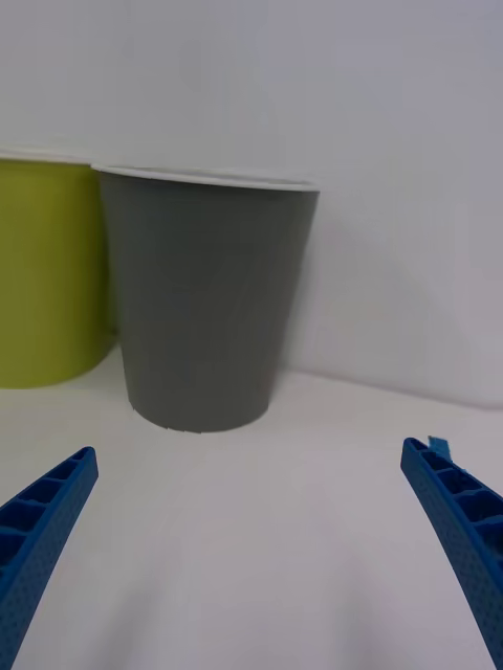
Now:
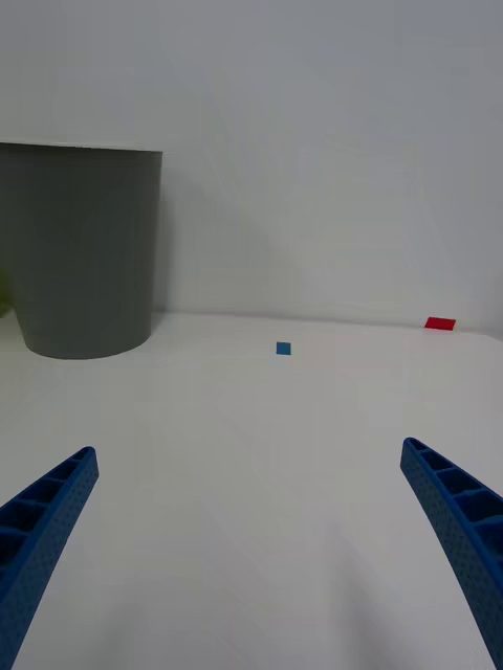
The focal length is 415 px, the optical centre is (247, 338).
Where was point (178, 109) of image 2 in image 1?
[343, 137]
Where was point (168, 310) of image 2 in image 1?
[289, 368]
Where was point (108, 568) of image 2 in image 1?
out of view
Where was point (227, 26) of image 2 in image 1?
[426, 34]
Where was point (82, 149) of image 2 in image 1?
[236, 188]
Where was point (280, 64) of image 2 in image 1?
[490, 83]
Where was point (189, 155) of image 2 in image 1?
[346, 192]
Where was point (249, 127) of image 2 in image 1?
[431, 162]
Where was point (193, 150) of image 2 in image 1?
[352, 186]
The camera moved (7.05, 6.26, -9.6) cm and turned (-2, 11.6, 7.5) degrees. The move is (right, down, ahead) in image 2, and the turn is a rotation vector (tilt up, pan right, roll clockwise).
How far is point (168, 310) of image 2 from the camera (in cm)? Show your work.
Match in image 1: (289, 368)
Lens distortion: small
Without the rotation = (289, 368) rotated by (2, -11.6, -7.5) degrees = (208, 353)
Shift in y = 353 - 310 = 43 px
Pixels from centre = 353 - 338 = 15 px
Depth = (focal length * move down - pixels from centre * move ahead) / shift = (415 * 6.26 - 15 * (-9.6)) / 43 = (2597.9 - (-144)) / 43 = 2741.9 / 43 = 63.8 cm
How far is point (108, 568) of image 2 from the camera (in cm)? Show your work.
Match in image 1: out of view, so can't triangulate
Depth by eye ≈ 24.0 cm
